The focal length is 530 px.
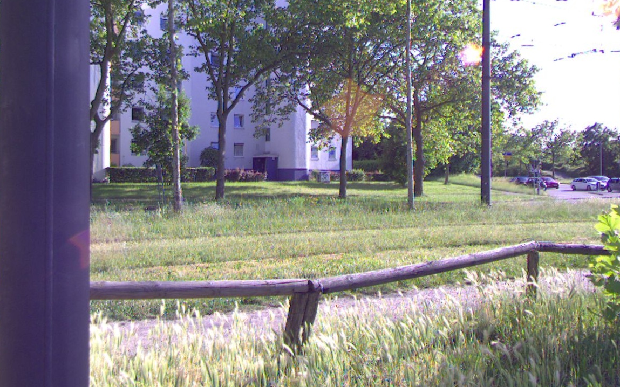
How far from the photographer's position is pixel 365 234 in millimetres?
10887

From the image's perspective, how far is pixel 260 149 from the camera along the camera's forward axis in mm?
54241

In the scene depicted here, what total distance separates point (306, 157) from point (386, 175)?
10799mm

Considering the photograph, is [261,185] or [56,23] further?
[261,185]

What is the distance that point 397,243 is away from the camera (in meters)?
10.1

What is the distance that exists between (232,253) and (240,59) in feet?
73.2

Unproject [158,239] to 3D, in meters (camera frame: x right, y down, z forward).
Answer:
(-2.93, 0.85, 10.05)

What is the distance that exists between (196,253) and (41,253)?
229 centimetres

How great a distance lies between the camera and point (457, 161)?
6826cm

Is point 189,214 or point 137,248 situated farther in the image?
point 189,214

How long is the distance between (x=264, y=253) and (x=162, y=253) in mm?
1648

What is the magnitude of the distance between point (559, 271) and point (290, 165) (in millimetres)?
43961

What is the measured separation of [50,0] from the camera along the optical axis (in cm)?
172

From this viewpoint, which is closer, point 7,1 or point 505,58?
point 7,1

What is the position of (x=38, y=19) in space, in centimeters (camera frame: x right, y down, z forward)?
(-94, -58, 173)

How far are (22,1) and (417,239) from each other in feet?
31.3

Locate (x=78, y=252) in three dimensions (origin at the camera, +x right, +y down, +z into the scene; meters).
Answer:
(-3.47, 0.86, 7.71)

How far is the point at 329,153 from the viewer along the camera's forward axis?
200ft

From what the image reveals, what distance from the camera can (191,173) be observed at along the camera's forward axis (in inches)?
1703

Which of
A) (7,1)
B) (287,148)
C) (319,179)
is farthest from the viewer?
(287,148)

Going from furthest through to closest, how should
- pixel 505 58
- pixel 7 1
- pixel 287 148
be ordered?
pixel 287 148 > pixel 505 58 > pixel 7 1

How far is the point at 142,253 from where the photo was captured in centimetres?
812

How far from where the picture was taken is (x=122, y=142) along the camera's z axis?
44439 millimetres
